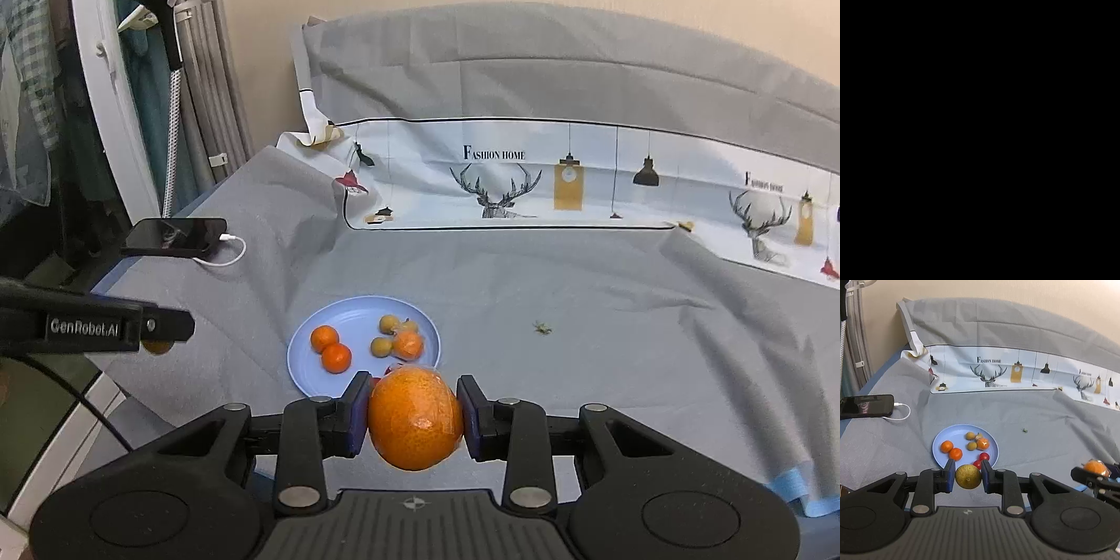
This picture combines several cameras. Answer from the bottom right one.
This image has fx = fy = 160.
For the small wrapped orange at <983, 443> and the small yellow-green fruit at <968, 477>, which is farther from the camera?
Options: the small wrapped orange | the small yellow-green fruit
the small wrapped orange

Depth to point <942, 359>, please.
Options: 60.1 inches | 128.8 inches | 13.1 inches | 28.0 inches
28.0 inches

Using depth, how far is point <1078, 469> from the black phone at <865, 406>?
Options: 17.6 inches | 10.7 inches
17.6 inches

